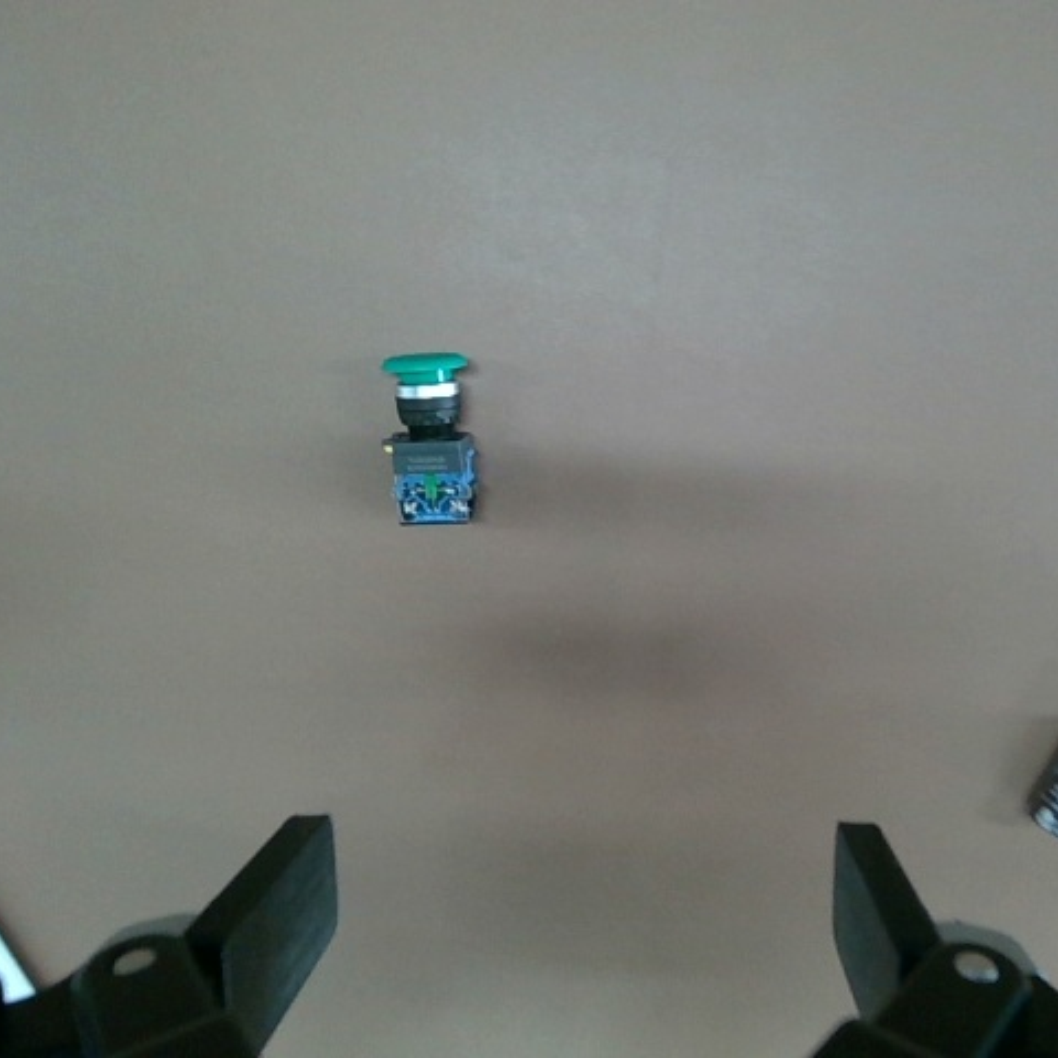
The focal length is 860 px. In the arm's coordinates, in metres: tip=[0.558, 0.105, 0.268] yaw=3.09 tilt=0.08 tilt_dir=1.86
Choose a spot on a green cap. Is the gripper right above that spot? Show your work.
Green cap: at (419, 369)
Where the gripper would land: (608, 549)
Offset right in the image ≈ -0.082 m
Offset up in the image ≈ 0.091 m
Image right, in the arm's axes = (cos(yaw), sin(yaw)) = (cos(3.09), sin(3.09)) = (-0.999, 0.052)
Image up, in the arm's axes = (-sin(yaw), cos(yaw)) = (-0.052, -0.999)
Move = offset right * image right + offset up * image up = -0.082 * (-0.999, 0.052) + 0.091 * (-0.052, -0.999) = (0.077, -0.095) m
Goal = tip + move = (0.558, 0.105) + (0.077, -0.095) = (0.635, 0.010) m
Distance to move = sqrt(0.077^2 + (-0.095)^2) = 0.122 m
Lined up (within 0.02 m)? 0.122 >= 0.02, so no
